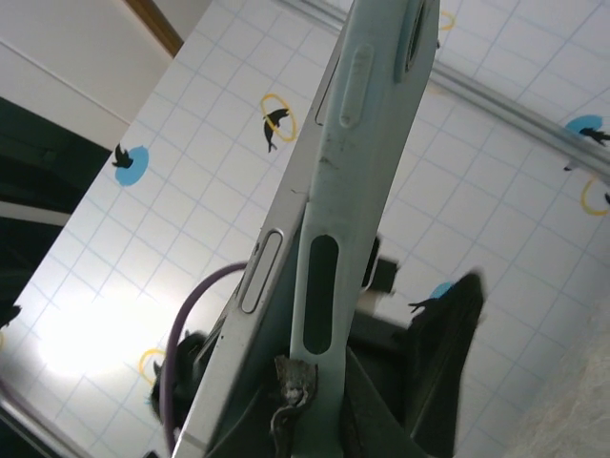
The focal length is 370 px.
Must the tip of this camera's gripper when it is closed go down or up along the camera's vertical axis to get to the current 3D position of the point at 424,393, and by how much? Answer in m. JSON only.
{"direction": "down", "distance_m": 0.032}

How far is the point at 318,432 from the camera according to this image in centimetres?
7.4

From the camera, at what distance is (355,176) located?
7.6 cm

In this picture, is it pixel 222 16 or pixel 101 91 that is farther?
pixel 101 91

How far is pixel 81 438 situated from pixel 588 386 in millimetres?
914

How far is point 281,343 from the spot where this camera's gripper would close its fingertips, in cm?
1.1

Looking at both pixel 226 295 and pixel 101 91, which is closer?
pixel 226 295

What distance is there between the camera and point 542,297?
68.4 cm

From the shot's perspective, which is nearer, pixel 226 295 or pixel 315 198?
pixel 315 198

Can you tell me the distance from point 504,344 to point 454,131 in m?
0.42

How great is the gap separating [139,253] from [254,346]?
0.77 metres

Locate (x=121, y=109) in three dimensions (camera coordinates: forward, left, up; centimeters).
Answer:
(215.4, 108.9, 69.9)

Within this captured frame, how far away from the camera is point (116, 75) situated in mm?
2005

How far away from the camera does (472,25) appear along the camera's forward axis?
59.1 cm

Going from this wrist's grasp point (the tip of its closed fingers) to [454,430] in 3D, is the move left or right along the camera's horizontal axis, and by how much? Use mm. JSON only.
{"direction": "right", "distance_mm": 55}

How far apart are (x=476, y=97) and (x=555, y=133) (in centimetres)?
15.7

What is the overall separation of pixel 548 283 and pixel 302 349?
759 millimetres

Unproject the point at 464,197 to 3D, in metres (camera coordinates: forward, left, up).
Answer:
(0.719, -0.302, 0.063)

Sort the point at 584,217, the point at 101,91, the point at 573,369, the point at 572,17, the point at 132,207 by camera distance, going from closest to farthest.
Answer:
the point at 572,17, the point at 573,369, the point at 584,217, the point at 132,207, the point at 101,91

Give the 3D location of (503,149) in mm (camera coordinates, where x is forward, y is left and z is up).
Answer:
(719, -379, 156)

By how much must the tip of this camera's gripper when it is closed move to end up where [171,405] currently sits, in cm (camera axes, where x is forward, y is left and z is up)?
(14.1, 9.0, -7.8)

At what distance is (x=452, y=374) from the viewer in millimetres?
140

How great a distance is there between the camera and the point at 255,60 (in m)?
0.79

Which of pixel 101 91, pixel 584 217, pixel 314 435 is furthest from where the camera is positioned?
pixel 101 91

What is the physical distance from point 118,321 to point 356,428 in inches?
32.89

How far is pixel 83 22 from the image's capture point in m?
1.70

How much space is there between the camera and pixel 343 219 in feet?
0.25
